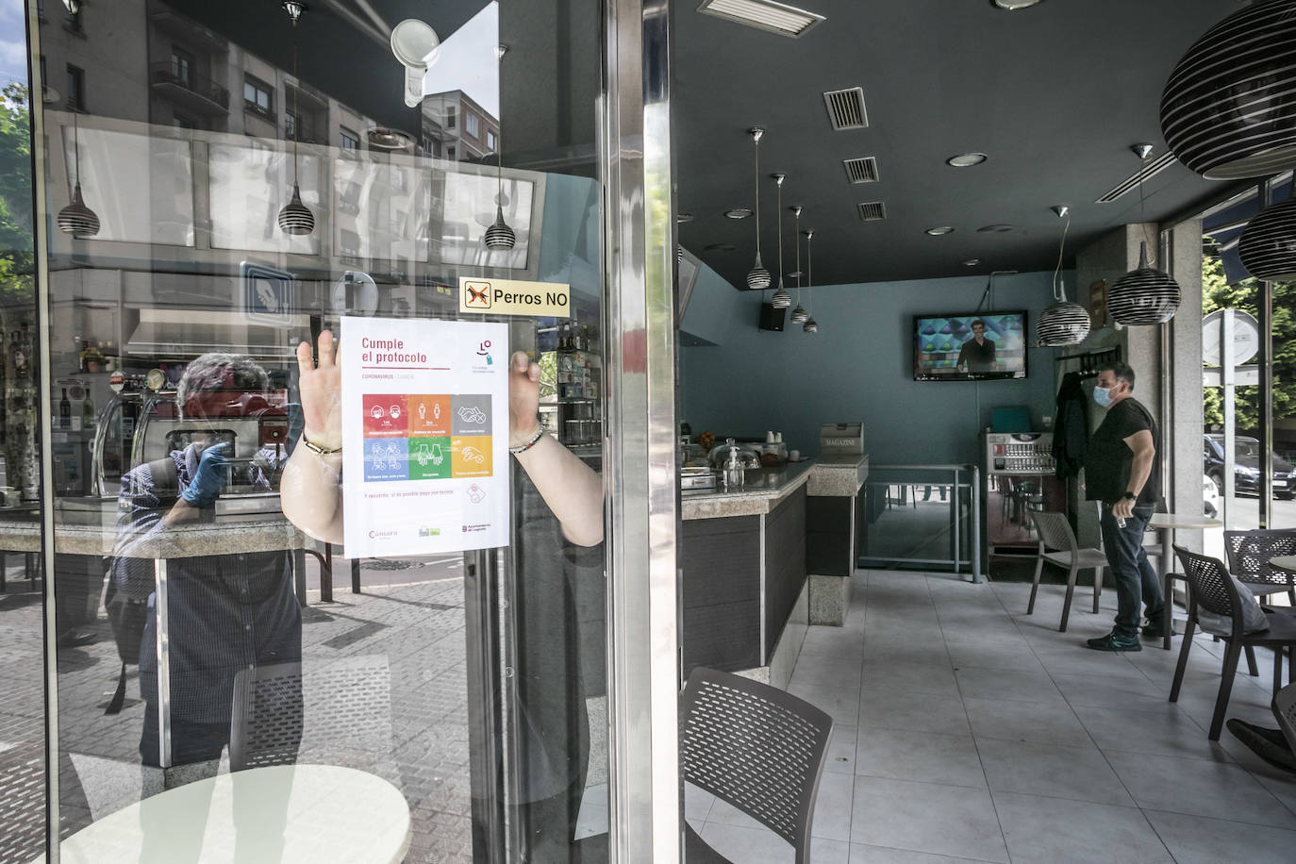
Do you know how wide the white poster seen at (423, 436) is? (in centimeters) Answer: The white poster seen at (423, 436): about 26.6 cm.
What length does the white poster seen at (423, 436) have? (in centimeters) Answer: About 37.6 cm, I think.
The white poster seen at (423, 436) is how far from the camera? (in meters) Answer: That's 1.404 m.
